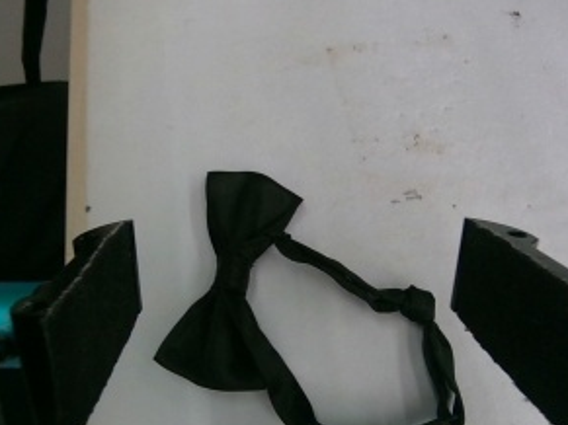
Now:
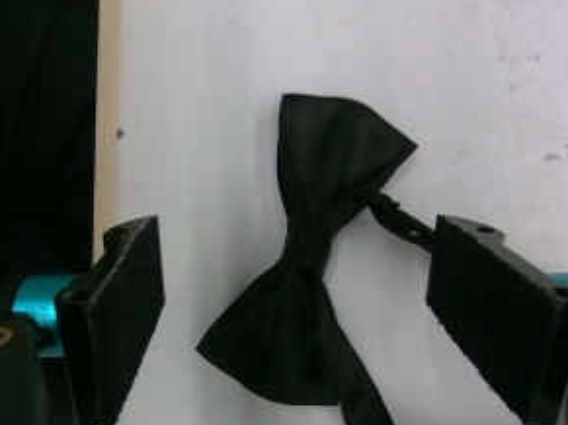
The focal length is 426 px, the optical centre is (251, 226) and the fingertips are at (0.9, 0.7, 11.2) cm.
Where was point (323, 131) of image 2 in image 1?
[237, 194]
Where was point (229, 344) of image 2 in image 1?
[179, 351]
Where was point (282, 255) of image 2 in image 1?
[214, 282]
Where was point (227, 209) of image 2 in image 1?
[171, 255]
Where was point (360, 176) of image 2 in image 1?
[266, 222]
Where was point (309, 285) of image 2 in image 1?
[234, 300]
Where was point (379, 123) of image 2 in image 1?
[276, 186]
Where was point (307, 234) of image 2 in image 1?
[230, 263]
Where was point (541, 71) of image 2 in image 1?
[380, 147]
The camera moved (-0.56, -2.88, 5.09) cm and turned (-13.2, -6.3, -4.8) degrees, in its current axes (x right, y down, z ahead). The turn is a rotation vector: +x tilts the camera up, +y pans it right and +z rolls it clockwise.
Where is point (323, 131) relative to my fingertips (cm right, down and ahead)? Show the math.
Same point in image 1: (237, 194)
Lens distortion: small
Without the rotation = (237, 194) rotated by (13.2, 6.3, 4.8) degrees = (292, 92)
Shift in y = 92 - 131 = -39 px
Pixels from centre = 92 - 226 = -134 px
Depth = (focal length × move down - pixels from centre × move ahead) / shift = (426 × (-2.88) - (-134) × 5.09) / (-39) = (-1226.88 - (-682.06)) / (-39) = -544.82 / (-39) = 14.0 cm
Right of the camera = (x - centre x) × depth / focal length = (323 - 251) × 14.0 / 426 = 2.4 cm
Down from the camera = (y - centre y) × depth / focal length = (131 - 226) × 14.0 / 426 = -3.1 cm
Offset = (right, down, depth) - fingertips = (2.4, -3.1, 14.0) - (0.9, 0.7, 11.2) = (1.5, -3.8, 2.8) cm
Between the fingers? no
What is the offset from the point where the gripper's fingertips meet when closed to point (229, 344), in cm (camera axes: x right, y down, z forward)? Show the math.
Same point in image 1: (179, 351)
Lens distortion: small
Without the rotation = (179, 351) rotated by (13.2, 6.3, 4.8) degrees = (223, 244)
Shift in y = 244 - 344 = -100 px
Pixels from centre = 244 - 226 = 18 px
Depth = (focal length × move down - pixels from centre × move ahead) / shift = (426 × (-2.88) - 18 × 5.09) / (-100) = (-1226.88 - 91.62) / (-100) = -1318.5 / (-100) = 13.2 cm
Right of the camera = (x - centre x) × depth / focal length = (229 - 251) × 13.2 / 426 = -0.7 cm
Down from the camera = (y - centre y) × depth / focal length = (344 - 226) × 13.2 / 426 = 3.7 cm
Offset = (right, down, depth) - fingertips = (-0.7, 3.7, 13.2) - (0.9, 0.7, 11.2) = (-1.6, 3.0, 2.0) cm
Between the fingers? no
